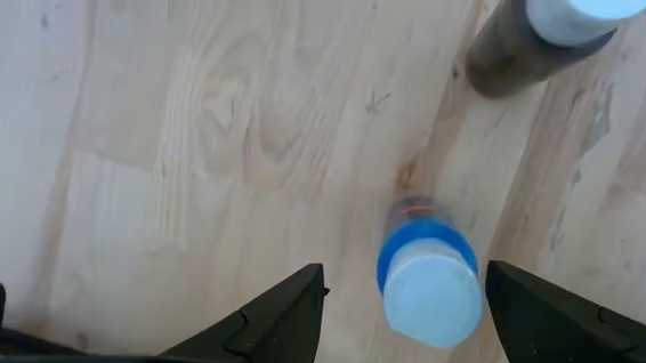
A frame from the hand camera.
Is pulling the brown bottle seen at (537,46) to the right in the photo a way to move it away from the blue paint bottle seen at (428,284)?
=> Yes
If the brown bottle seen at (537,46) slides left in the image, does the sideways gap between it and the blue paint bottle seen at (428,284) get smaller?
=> Yes
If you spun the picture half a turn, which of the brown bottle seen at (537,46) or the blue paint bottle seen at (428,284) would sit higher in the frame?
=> The blue paint bottle
